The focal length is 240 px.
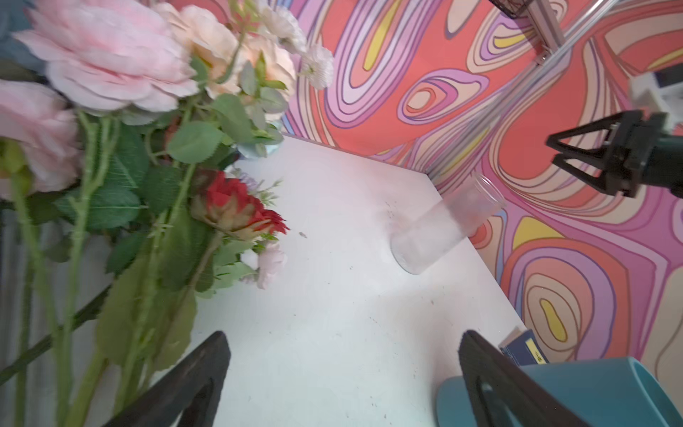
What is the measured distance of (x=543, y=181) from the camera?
2.081 ft

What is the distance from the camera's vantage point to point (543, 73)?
0.65 metres

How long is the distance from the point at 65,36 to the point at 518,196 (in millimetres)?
847

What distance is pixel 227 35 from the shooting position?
183 mm

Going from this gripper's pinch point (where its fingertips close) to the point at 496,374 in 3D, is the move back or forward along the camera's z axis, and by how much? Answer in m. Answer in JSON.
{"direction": "back", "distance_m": 0.023}

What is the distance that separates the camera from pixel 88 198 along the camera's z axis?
0.16 metres

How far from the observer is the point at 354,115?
23.49 inches

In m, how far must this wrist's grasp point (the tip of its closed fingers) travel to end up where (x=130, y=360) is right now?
0.15

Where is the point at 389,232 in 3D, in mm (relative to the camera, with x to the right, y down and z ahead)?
(99, 46, 519)

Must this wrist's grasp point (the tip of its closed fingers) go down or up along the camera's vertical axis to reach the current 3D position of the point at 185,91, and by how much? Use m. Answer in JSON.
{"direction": "up", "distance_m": 0.125}

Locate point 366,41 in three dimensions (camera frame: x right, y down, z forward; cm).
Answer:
(4.5, -31.5, 47.7)

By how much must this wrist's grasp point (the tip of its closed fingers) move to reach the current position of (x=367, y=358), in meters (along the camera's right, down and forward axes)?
(0.032, 0.135, 0.225)

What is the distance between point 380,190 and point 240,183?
44.9 cm

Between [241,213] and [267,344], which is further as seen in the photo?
[267,344]

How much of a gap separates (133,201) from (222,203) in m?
0.06

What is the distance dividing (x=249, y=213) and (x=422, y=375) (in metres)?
0.34

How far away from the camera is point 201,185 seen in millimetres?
184

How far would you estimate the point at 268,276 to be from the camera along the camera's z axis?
274 millimetres

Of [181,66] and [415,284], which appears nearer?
[181,66]

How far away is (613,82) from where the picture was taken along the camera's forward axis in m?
0.55

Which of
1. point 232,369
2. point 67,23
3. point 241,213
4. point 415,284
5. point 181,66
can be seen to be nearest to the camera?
point 67,23

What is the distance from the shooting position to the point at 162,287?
167 millimetres

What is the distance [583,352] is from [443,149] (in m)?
0.61

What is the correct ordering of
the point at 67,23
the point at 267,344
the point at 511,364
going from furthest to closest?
the point at 267,344, the point at 67,23, the point at 511,364

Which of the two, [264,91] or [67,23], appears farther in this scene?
[264,91]

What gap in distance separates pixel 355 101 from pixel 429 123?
267mm

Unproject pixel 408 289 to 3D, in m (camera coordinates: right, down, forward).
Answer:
(0.121, 0.139, 0.444)
